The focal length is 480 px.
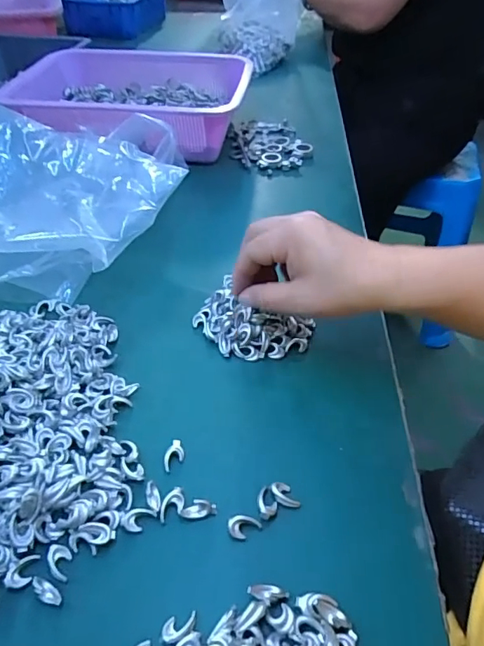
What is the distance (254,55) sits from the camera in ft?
2.87

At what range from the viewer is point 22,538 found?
0.27 m

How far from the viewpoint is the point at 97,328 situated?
0.40 metres

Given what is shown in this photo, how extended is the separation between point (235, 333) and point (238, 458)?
0.341 ft

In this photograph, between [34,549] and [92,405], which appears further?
[92,405]

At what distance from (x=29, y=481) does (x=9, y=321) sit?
0.15 m

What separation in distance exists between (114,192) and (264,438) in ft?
0.95

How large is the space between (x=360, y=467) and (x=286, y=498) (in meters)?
0.06

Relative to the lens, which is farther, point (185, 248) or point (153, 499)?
point (185, 248)

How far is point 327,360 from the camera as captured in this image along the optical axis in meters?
0.39

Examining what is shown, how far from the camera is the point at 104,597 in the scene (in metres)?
0.26

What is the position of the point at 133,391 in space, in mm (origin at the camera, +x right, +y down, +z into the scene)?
(-80, 51, 356)

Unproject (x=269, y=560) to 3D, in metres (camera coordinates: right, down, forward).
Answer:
(0.016, 0.133, 0.274)

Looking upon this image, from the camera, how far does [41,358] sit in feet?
1.18

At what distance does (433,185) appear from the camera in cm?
110.5

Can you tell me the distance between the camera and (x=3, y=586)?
26.3cm

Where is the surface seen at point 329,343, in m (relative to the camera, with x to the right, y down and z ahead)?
(0.072, 0.017, 0.393)

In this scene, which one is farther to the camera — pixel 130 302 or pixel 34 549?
pixel 130 302

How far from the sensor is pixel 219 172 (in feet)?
1.99

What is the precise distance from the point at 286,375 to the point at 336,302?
0.274ft

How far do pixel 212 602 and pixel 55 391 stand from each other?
0.573ft

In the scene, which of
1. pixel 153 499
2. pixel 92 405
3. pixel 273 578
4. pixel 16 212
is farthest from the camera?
pixel 16 212

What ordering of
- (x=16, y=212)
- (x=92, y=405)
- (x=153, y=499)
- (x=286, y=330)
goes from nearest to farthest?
(x=153, y=499), (x=92, y=405), (x=286, y=330), (x=16, y=212)
